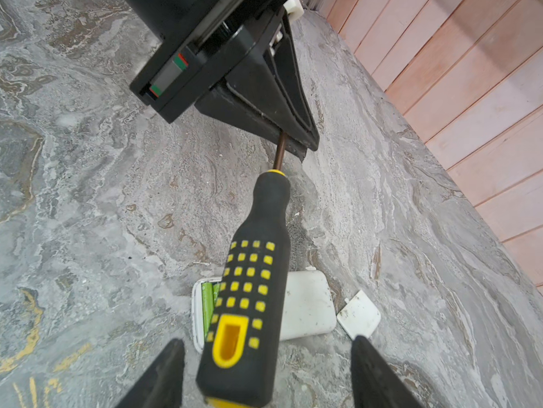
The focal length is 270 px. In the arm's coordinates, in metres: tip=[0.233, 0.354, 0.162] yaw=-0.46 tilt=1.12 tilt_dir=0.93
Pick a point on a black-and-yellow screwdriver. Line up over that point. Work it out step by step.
Black-and-yellow screwdriver: at (250, 279)
Spot straight below the gripper: (263, 352)
Offset right in the picture ≈ -0.008 m
Offset up in the picture ≈ 0.022 m
Picture right, in the arm's axes = (cos(yaw), sin(yaw)) = (cos(-0.46), sin(-0.46)) = (0.896, -0.444)
Picture up, in the arm's axes = (-sin(yaw), cos(yaw)) = (0.444, 0.896)
Move = offset right × picture right + offset up × picture up = -0.008 × (0.896, -0.444) + 0.022 × (0.444, 0.896) = (0.003, 0.023) m
New position = tip + move = (0.233, 0.354) + (0.003, 0.023) = (0.236, 0.377) m
Distance to move = √(0.003² + 0.023²) = 0.023 m
Lined up before moving (within 0.02 m)? 0.023 ≥ 0.02, so no
